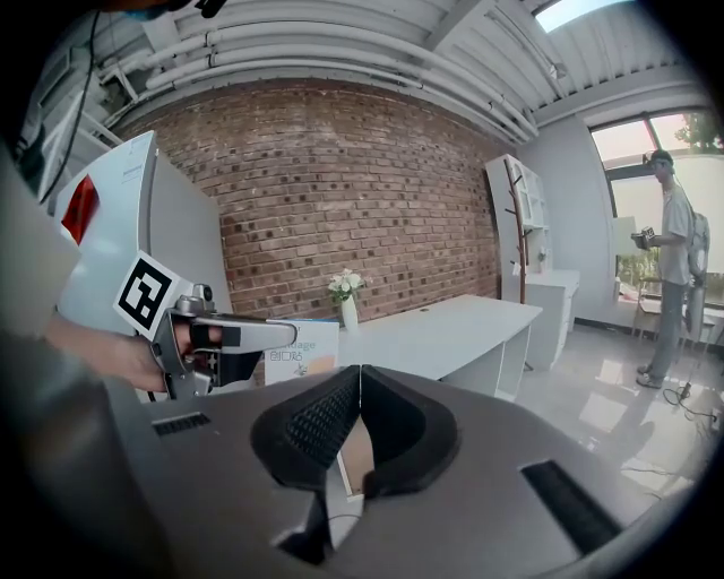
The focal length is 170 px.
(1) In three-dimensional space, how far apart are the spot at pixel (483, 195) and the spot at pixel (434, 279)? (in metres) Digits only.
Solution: 1.007
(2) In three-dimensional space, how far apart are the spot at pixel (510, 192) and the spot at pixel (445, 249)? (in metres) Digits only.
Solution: 0.639
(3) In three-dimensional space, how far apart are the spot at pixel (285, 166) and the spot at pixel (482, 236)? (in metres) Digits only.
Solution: 1.567
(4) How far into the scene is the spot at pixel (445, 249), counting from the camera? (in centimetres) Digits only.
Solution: 116.2
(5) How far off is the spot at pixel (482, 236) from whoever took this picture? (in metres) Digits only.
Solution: 1.301
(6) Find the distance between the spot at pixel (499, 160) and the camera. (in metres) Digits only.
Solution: 1.051
